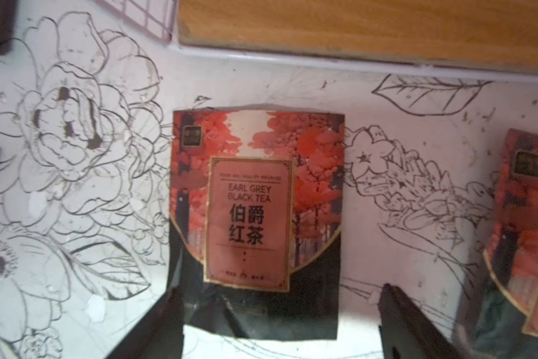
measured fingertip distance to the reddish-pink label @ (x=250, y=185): 1.7 inches
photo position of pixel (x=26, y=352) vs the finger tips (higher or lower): lower
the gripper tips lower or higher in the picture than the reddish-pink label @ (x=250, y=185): lower
